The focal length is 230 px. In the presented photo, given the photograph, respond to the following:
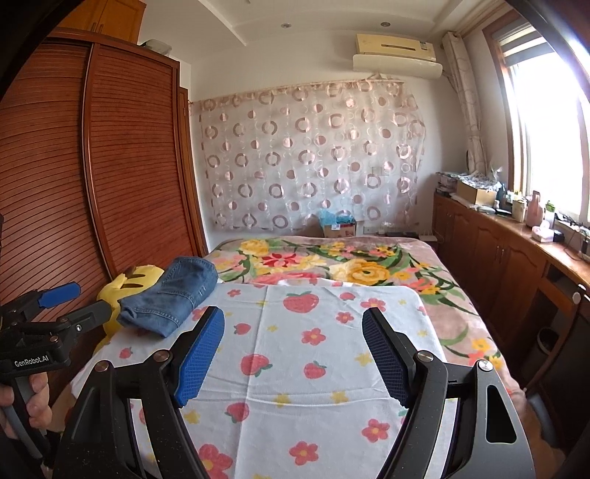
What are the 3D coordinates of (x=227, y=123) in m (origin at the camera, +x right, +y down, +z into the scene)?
(-0.631, -1.254, 1.939)

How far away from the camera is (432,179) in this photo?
181.7 centimetres

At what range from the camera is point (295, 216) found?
221.9cm

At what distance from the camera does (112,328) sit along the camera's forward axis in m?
0.566

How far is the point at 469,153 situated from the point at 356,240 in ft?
4.503

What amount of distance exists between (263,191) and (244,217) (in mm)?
338

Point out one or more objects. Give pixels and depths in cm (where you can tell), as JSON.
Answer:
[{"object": "toy", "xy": [136, 280], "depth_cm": 75.6}, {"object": "air conditioner", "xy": [395, 52]}, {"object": "cardboard box", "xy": [339, 228], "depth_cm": 194.9}, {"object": "low wooden cabinet run", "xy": [498, 251]}, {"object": "circle-patterned curtain", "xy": [313, 158], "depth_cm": 198.1}]

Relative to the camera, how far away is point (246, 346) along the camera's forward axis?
1.240 feet

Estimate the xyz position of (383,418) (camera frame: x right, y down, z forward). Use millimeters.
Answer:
(120, 219, 225)

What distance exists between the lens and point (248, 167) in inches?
82.63

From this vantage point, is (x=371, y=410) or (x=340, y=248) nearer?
(x=371, y=410)

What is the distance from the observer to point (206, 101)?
186.4 centimetres

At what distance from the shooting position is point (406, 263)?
1.160 meters

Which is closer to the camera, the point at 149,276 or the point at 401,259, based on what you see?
the point at 149,276

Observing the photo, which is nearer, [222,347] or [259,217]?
[222,347]

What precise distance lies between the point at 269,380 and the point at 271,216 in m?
2.030

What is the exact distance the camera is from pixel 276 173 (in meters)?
2.086

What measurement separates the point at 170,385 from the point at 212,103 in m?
2.495
